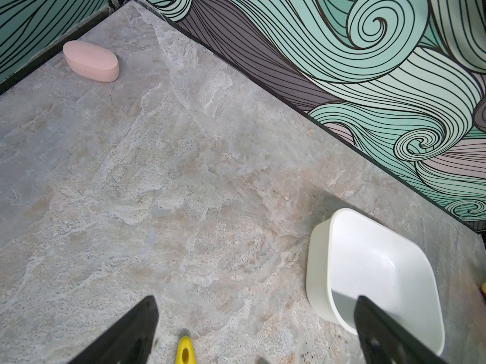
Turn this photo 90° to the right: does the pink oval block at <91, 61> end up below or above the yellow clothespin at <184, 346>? above
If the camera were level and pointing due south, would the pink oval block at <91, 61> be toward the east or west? east
